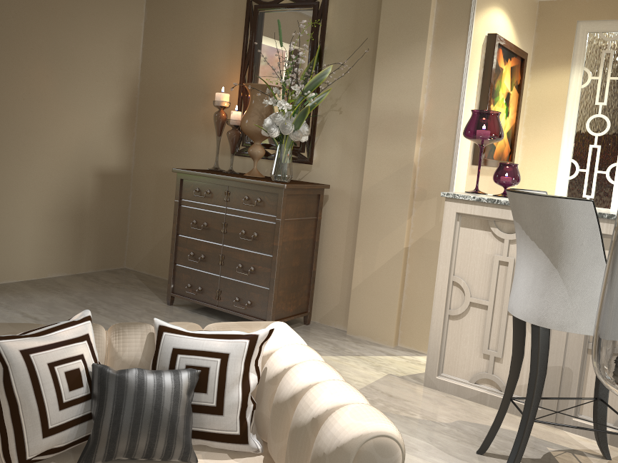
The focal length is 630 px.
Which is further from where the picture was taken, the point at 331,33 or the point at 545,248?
the point at 331,33

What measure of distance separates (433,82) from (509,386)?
165 centimetres

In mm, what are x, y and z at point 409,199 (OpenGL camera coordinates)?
(517, 167, -3273)

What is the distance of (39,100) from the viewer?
12.6 ft

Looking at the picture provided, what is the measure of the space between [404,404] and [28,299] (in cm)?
221

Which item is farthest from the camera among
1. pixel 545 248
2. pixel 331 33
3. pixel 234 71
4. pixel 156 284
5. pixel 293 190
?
pixel 156 284

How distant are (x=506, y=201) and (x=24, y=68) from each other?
2.89m

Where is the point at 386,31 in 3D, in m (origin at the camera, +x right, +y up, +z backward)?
(0.41, 1.05, -3.29)

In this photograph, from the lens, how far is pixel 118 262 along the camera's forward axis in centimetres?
457

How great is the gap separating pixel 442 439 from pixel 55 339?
156 centimetres

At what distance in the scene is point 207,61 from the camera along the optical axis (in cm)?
408

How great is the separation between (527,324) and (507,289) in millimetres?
159

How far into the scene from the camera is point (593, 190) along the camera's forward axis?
12.6 ft

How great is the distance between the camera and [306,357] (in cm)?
142

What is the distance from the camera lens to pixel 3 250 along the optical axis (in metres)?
3.83

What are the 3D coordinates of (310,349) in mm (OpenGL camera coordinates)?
(3, -269, -1463)

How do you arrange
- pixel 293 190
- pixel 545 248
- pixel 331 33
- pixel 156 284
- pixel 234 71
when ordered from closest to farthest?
pixel 545 248
pixel 293 190
pixel 331 33
pixel 234 71
pixel 156 284

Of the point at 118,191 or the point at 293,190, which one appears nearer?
the point at 293,190

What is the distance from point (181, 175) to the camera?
3.64 m

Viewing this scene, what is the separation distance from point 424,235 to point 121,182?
229cm

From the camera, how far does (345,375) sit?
2.90m

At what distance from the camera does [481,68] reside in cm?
328

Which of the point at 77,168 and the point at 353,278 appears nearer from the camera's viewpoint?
the point at 353,278
